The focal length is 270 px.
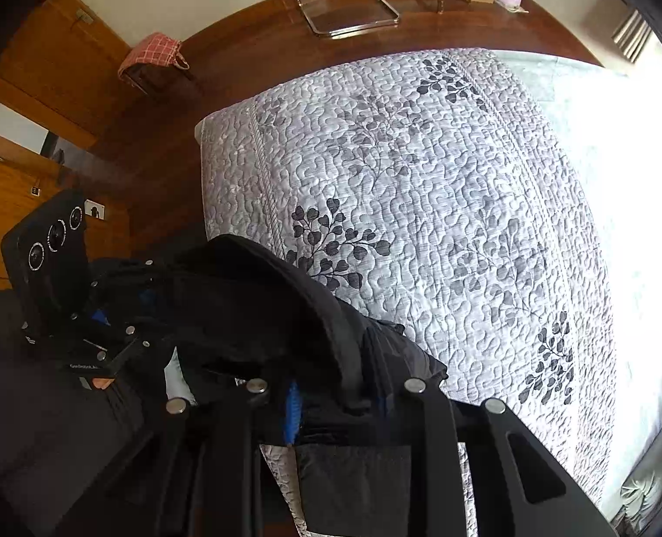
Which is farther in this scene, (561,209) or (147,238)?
(147,238)

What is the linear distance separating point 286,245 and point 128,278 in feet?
0.922

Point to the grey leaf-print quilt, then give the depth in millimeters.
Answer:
[421, 203], 399 millimeters

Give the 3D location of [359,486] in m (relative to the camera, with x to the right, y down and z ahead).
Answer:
(0.047, 0.372, 0.341)

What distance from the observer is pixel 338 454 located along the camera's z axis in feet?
1.191

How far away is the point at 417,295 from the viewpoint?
38.6 centimetres

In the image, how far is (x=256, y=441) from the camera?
2.39 inches

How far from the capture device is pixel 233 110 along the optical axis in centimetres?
50.2

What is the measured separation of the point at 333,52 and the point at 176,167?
3.414ft

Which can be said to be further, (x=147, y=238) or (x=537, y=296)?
(x=147, y=238)

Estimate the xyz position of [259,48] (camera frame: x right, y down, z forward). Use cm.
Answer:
(-45.3, -136.6, 119.4)

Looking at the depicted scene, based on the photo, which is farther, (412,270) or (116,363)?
(412,270)

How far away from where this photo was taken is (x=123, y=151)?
4.426 ft

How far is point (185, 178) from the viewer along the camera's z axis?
1.156 meters

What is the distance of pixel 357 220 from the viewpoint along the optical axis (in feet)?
1.361

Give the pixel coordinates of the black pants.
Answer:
(264,299)

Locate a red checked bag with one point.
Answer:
(151, 55)

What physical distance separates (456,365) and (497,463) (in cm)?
37.2

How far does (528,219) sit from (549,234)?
0.183ft

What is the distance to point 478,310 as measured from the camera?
37.0 centimetres
